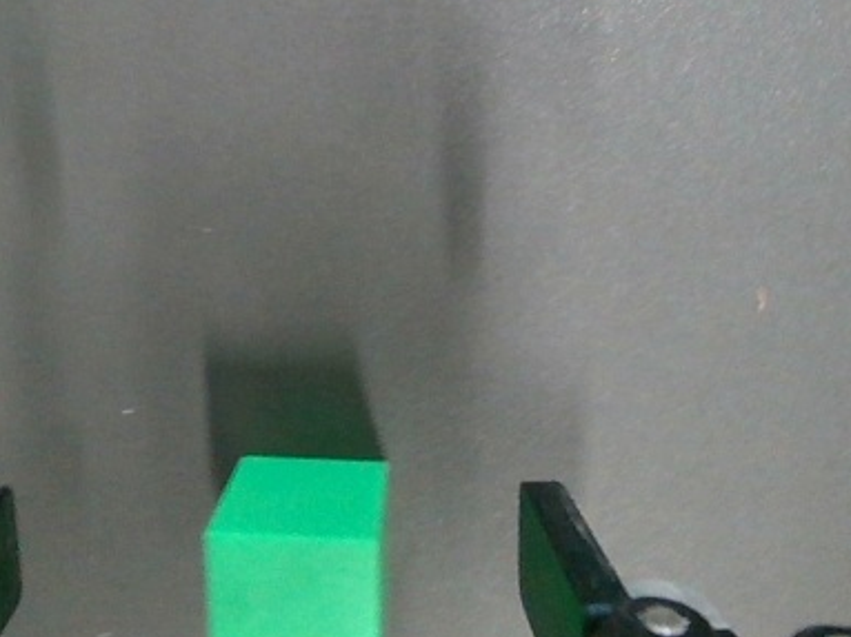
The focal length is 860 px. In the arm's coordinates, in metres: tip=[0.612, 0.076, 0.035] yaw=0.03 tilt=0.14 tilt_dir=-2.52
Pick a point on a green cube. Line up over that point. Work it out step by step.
Green cube: pixel (301, 573)
Going straight down, the gripper lands at: (284, 499)
Error right in the image ≈ 0.005 m
Error up in the image ≈ -0.011 m
Image right, in the arm's axes = (cos(yaw), sin(yaw)) = (cos(0.03), sin(0.03)) = (1.000, 0.030)
Image up, in the arm's axes = (-sin(yaw), cos(yaw)) = (-0.030, 1.000)
Move = error right × image right + error up × image up = 0.005 × (1.000, 0.030) + (-0.011) × (-0.030, 1.000) = (0.005, -0.011) m
New position = tip + move = (0.612, 0.076) + (0.005, -0.011) = (0.617, 0.065) m
Distance to move = √(0.005² + (-0.011)²) = 0.012 m
Lined up to begin with (within 0.02 m)? 0.012 < 0.02, so yes
